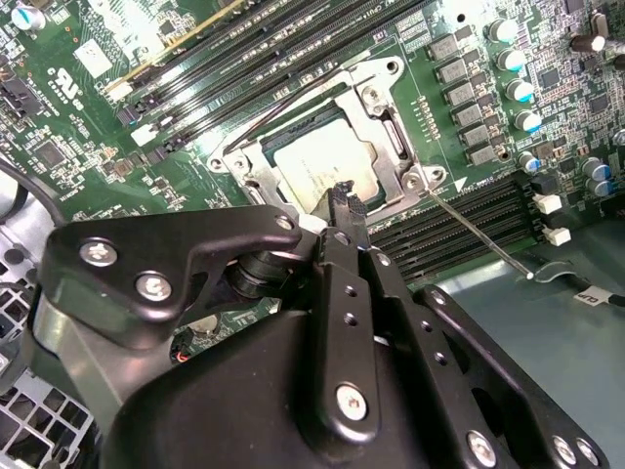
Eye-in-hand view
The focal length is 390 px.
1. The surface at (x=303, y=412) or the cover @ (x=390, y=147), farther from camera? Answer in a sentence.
The cover @ (x=390, y=147) is the more distant one.
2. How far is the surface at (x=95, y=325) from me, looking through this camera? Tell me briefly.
7 centimetres.
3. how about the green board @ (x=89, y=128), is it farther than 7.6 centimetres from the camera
Yes.
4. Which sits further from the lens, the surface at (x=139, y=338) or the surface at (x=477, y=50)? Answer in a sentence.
The more distant is the surface at (x=477, y=50).
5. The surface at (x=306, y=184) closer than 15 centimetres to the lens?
No.
